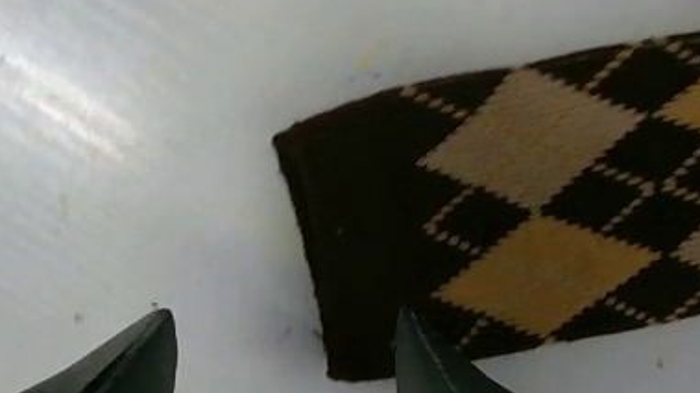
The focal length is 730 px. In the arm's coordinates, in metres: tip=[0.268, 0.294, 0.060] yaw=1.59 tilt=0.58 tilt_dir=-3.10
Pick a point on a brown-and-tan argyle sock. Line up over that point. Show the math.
Brown-and-tan argyle sock: at (590, 200)
Going straight down, the gripper lands at: (293, 258)
Error right in the picture ≈ 0.074 m
Error up in the picture ≈ 0.019 m
Picture right, in the arm's axes = (cos(yaw), sin(yaw)) = (cos(1.59), sin(1.59)) = (-0.019, 1.000)
Picture up, in the arm's axes = (-sin(yaw), cos(yaw)) = (-1.000, -0.019)
Move = error right * picture right + error up * picture up = 0.074 * (-0.019, 1.000) + 0.019 * (-1.000, -0.019) = (-0.020, 0.074) m
New position = tip + move = (0.268, 0.294) + (-0.020, 0.074) = (0.248, 0.368) m
Distance to move = sqrt((-0.020)^2 + 0.074^2) = 0.077 m
Lined up before moving (within 0.02 m)? 0.077 >= 0.02, so no
